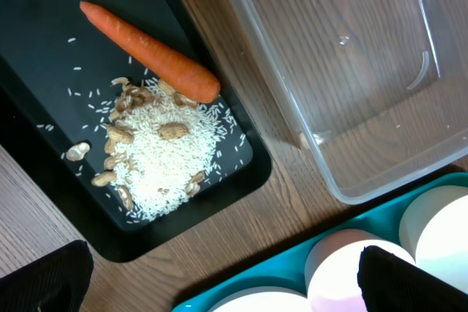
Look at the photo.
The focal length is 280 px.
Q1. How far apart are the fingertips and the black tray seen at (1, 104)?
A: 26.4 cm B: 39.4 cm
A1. A

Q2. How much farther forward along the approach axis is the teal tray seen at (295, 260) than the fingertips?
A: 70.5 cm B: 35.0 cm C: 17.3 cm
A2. C

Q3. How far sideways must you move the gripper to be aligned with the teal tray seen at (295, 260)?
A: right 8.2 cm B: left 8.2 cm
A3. A

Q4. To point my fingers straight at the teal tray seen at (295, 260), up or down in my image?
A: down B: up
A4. A

